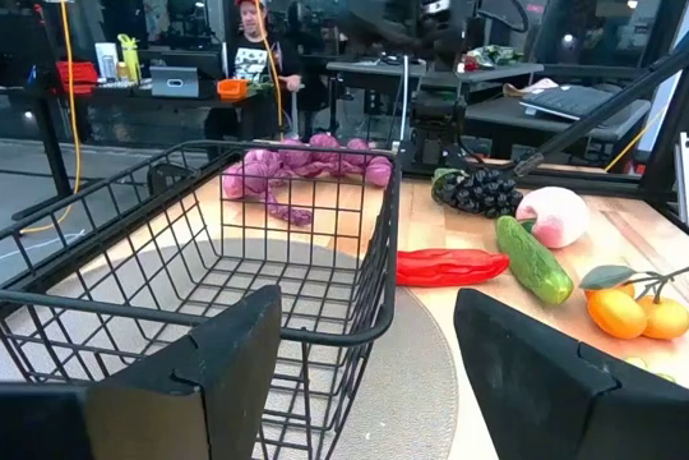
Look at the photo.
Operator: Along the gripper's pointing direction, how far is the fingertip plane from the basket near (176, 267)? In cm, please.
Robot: 33.0 centimeters in the pointing direction.
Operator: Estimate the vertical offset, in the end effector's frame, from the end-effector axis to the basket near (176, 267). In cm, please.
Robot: Shift 14.3 centimeters down.
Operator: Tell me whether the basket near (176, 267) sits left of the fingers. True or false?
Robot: True
